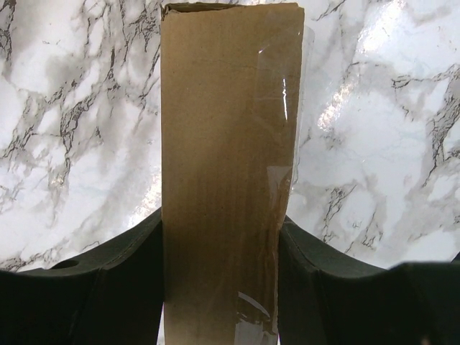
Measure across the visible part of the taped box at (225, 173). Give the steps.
Actual size ≈ 5.1 cm
Edges: (162, 173), (292, 173)
Size in pixels = 292 - 162 = 130 px
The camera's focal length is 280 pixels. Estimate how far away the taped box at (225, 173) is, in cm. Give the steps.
Depth = focal length * actual size / size in pixels = 280 * 5.1 / 130 = 11.0 cm
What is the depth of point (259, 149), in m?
0.106
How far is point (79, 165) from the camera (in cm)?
20.4
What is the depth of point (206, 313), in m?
0.120
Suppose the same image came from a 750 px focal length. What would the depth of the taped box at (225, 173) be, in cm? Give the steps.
Depth = focal length * actual size / size in pixels = 750 * 5.1 / 130 = 29.4 cm
